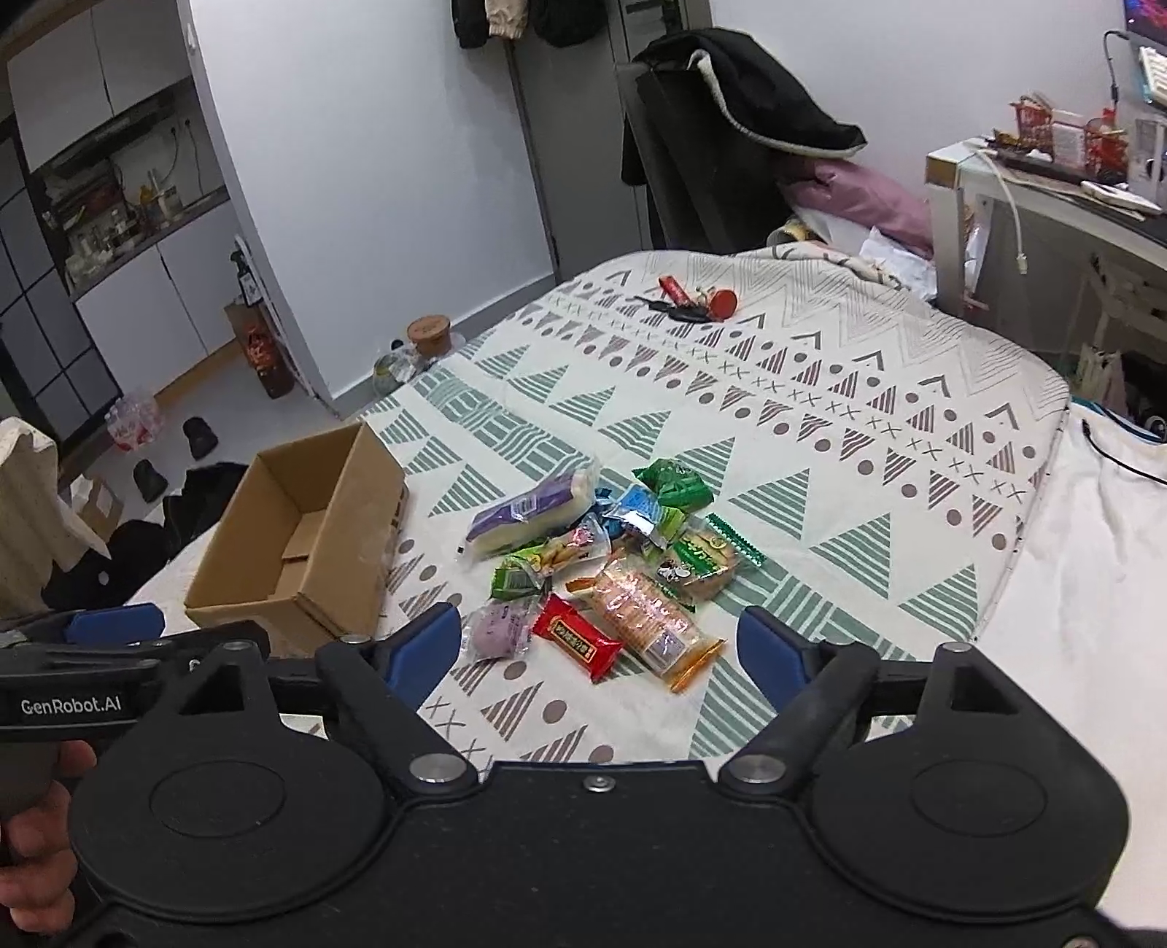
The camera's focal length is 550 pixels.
**Question:** Which side border of the image, right or left, has more space between it and the open cardboard box near (300, 533)?
**Answer:** right

**Question:** On which side should I place a label so it sits over the open cardboard box near (300, 533), left or right?
**Answer:** left

